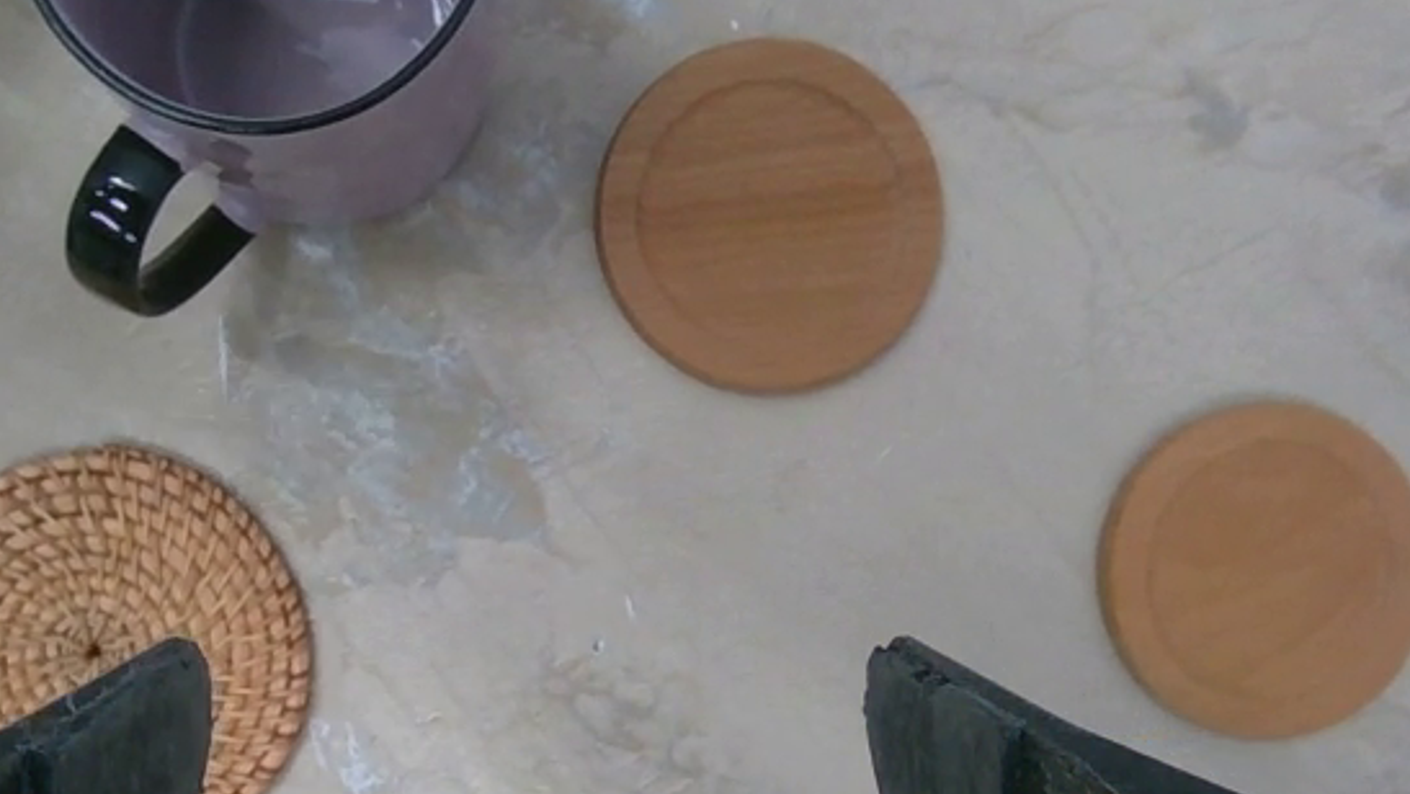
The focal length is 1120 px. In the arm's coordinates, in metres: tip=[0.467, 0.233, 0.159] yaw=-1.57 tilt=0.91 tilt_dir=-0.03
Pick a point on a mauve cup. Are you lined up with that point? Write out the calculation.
Mauve cup: pixel (282, 27)
Where the gripper would land if lowered straight down: (522, 612)
Gap right in the picture ~ -0.062 m
Gap up in the picture ~ 0.149 m
Picture right, in the arm's axes = (cos(yaw), sin(yaw)) = (cos(-1.57), sin(-1.57)) = (0.001, -1.000)
Picture up, in the arm's axes = (-sin(yaw), cos(yaw)) = (1.000, 0.001)
Move = gap right * picture right + gap up * picture up = -0.062 * (0.001, -1.000) + 0.149 * (1.000, 0.001) = (0.149, 0.062) m
Goal = tip + move = (0.467, 0.233) + (0.149, 0.062) = (0.616, 0.295) m
Distance to move = sqrt(0.149**2 + 0.062**2) = 0.161 m
Lined up (within 0.02 m)? 0.161 >= 0.02, so no
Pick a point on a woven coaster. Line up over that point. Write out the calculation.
Woven coaster: pixel (99, 555)
Where the gripper would land if lowered straight down: (522, 612)
Gap right in the picture ~ -0.108 m
Gap up in the picture ~ 0.014 m
Picture right, in the arm's axes = (cos(yaw), sin(yaw)) = (cos(-1.57), sin(-1.57)) = (0.001, -1.000)
Picture up, in the arm's axes = (-sin(yaw), cos(yaw)) = (1.000, 0.001)
Move = gap right * picture right + gap up * picture up = -0.108 * (0.001, -1.000) + 0.014 * (1.000, 0.001) = (0.014, 0.108) m
Goal = tip + move = (0.467, 0.233) + (0.014, 0.108) = (0.481, 0.341) m
Distance to move = sqrt(0.014**2 + 0.108**2) = 0.109 m
Already lined up (within 0.02 m)? 0.109 >= 0.02, so no
